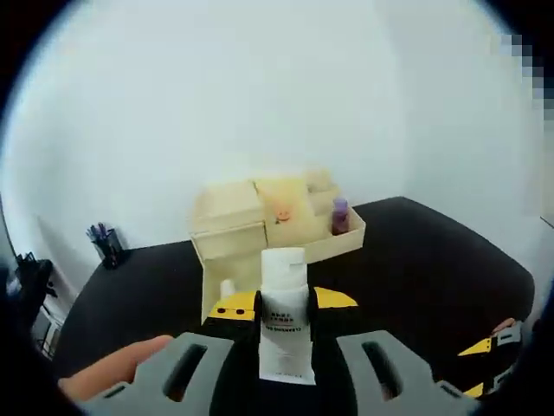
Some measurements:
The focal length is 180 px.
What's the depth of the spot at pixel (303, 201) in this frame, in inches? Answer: 17.2
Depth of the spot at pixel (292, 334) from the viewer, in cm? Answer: 9.3
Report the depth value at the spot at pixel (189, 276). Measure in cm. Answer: 35.3
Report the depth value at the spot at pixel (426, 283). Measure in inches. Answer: 9.6
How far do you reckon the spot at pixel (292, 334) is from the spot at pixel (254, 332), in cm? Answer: 3.7
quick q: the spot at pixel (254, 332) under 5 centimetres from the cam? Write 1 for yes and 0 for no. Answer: 0
